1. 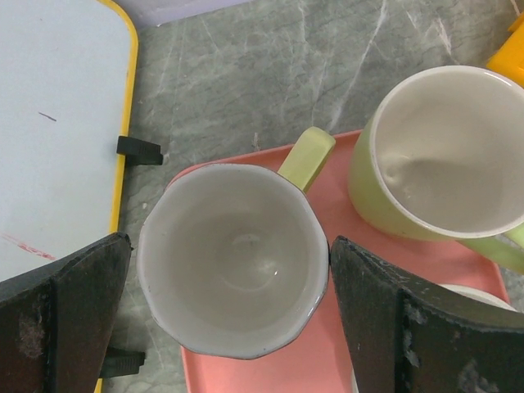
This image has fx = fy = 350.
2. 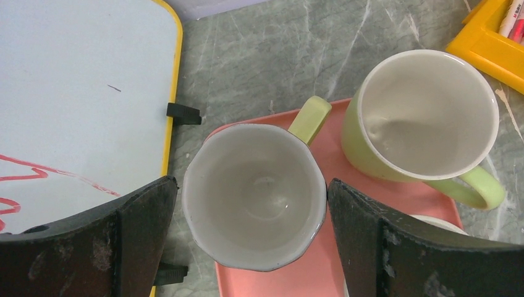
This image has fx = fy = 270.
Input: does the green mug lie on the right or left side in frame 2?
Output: right
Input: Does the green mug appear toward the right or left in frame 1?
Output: right
